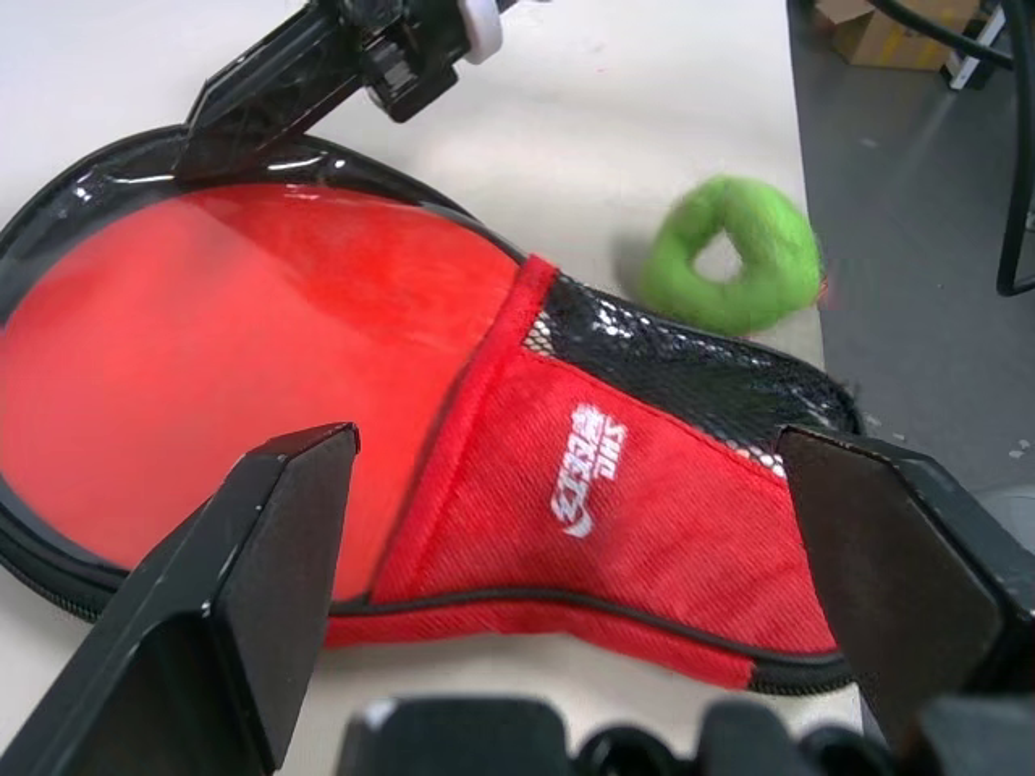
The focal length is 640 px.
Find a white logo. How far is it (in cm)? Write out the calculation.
Position in the image: (594, 440)
Edges: (561, 465), (613, 479)
Size in the image = √((613 − 561)² + (479 − 465)²) = 54 px
Physical size ≈ 1.4 cm
Distance = focal length × physical size / size in the image = 640 × 1.4 / 54 = 16.6 cm
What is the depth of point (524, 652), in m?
0.15
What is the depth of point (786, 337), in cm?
23.8
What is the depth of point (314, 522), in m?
0.08
